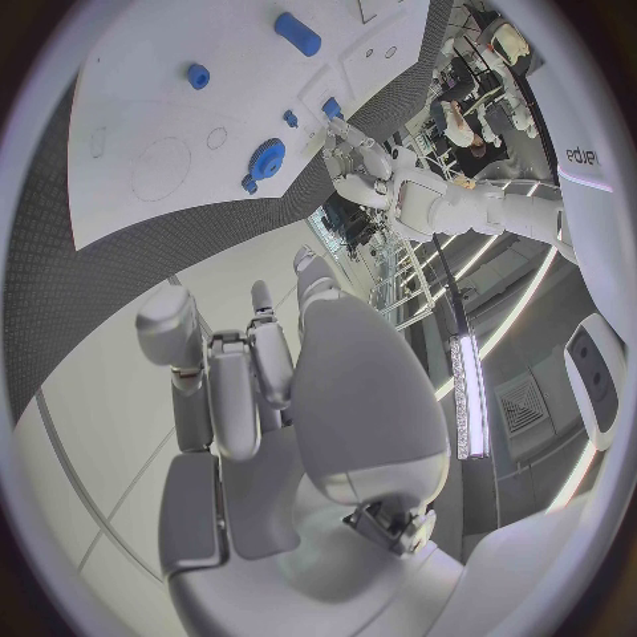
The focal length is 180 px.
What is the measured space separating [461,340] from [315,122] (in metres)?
0.741

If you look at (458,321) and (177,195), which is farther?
(458,321)

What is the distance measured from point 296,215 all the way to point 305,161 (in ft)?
1.111

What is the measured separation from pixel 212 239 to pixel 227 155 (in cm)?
18.3

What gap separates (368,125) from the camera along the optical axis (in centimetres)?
34.4

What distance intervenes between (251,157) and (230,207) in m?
0.100

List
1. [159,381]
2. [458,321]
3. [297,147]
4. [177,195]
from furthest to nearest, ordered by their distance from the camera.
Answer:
[159,381]
[458,321]
[297,147]
[177,195]

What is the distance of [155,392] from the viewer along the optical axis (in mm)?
801

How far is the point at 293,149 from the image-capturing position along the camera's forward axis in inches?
10.41

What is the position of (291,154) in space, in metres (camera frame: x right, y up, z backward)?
(-0.039, 0.239, -0.274)

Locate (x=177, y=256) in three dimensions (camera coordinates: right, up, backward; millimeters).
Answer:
(-243, 90, -262)

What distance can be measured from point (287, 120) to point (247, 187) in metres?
0.105

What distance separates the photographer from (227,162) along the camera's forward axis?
0.607 feet

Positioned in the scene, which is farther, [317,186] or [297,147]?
[317,186]

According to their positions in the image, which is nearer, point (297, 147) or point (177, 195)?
point (177, 195)

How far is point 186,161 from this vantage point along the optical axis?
134 mm

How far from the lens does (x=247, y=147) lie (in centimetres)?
18.8

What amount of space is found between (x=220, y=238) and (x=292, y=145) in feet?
0.708

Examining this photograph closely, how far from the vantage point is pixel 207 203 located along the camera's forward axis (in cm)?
22.4

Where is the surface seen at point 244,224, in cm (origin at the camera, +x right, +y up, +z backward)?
(-16.4, 18.2, -39.4)

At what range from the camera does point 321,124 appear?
239 mm

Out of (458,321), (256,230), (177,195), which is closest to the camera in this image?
(177,195)

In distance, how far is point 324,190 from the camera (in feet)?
2.013
